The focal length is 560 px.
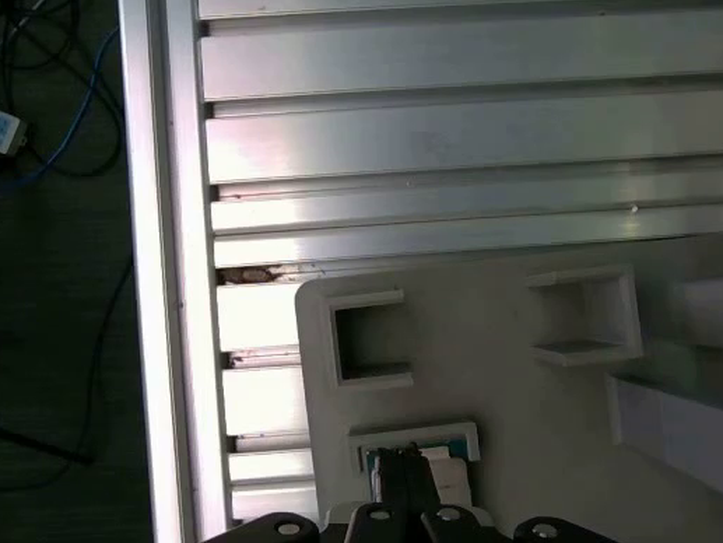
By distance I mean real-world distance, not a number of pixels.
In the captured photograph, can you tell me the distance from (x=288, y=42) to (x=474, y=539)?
239 mm

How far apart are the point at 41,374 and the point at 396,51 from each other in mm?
1092

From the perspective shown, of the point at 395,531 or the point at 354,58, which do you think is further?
the point at 354,58

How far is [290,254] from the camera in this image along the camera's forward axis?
0.27 metres

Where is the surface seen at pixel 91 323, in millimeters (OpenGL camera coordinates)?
(-533, -104, -1094)

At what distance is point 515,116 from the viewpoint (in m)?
0.27

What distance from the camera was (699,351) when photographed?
25.9 centimetres

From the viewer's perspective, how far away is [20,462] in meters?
1.08

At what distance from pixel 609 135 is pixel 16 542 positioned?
1.29m

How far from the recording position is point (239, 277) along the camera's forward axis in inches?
10.58

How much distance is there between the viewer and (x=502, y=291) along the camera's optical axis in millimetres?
259

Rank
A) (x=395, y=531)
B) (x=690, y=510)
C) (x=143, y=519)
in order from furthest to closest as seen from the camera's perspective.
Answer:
(x=143, y=519) → (x=690, y=510) → (x=395, y=531)

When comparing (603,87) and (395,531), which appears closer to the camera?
(395,531)

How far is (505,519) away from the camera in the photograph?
25.4cm

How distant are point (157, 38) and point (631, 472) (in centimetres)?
30.7

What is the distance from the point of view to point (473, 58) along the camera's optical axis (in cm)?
27.0

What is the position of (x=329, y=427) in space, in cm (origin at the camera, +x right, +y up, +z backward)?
(-1.5, -7.2, -25.5)

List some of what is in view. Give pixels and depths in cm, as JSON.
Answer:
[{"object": "dark floor", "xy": [23, 293], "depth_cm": 109.7}, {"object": "grey holder plate", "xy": [512, 405], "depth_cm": 25.6}, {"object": "cpu", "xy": [452, 473], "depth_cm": 24.0}, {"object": "ribbed aluminium table", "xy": [484, 81], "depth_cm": 26.9}]
